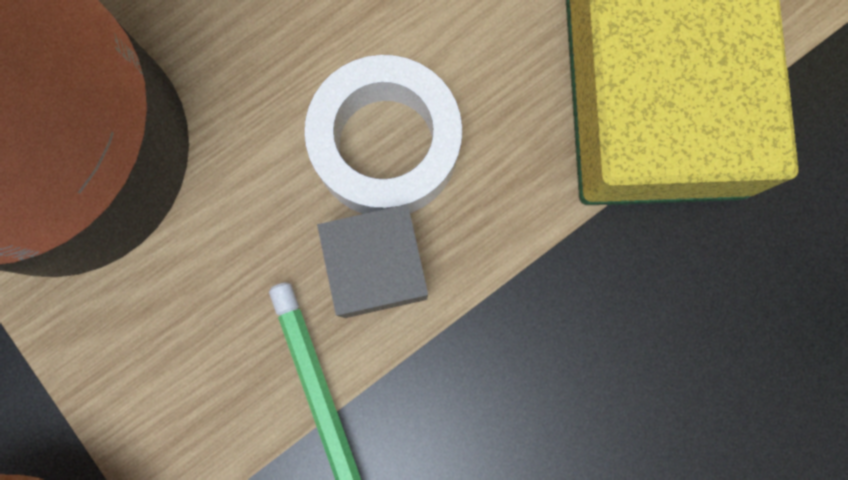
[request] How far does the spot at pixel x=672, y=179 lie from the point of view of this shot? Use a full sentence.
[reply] The distance between the camera and the spot at pixel x=672, y=179 comes out to 215 mm.
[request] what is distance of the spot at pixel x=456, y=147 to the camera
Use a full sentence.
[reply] Relative to the camera, the spot at pixel x=456, y=147 sits at a depth of 233 mm.
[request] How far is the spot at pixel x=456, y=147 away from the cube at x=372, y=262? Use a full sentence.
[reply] The distance of the spot at pixel x=456, y=147 from the cube at x=372, y=262 is about 46 mm.
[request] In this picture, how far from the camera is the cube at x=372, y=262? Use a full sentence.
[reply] The photo places the cube at x=372, y=262 at a depth of 218 mm.
